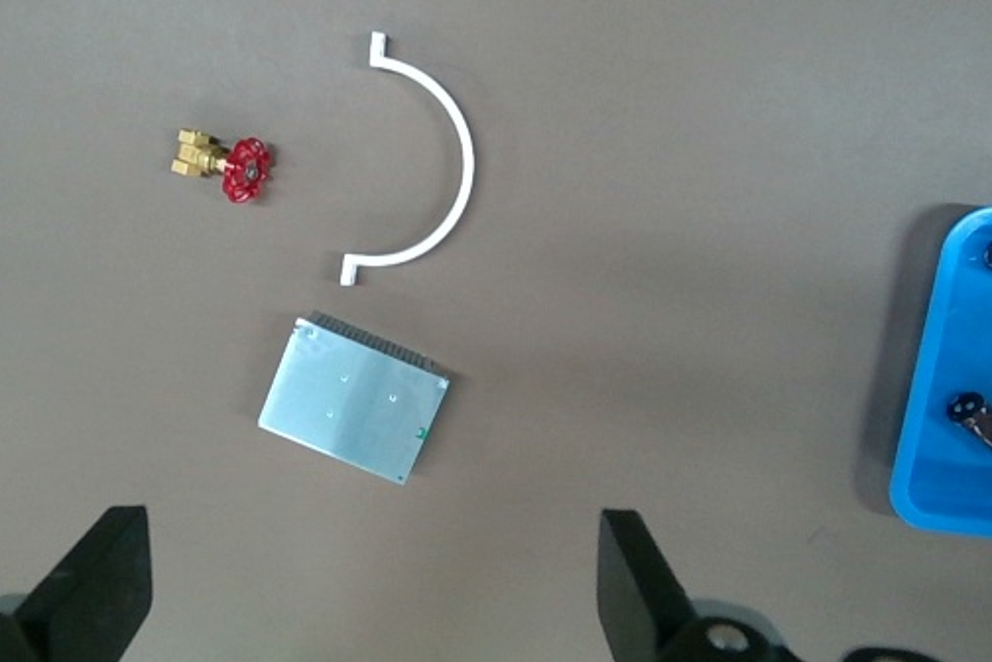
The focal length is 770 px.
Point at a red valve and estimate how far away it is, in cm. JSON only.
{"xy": [247, 166], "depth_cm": 58.4}
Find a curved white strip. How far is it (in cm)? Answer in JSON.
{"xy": [378, 62], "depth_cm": 58.6}
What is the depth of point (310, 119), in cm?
61.1
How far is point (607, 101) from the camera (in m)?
0.596
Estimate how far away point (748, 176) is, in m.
0.600
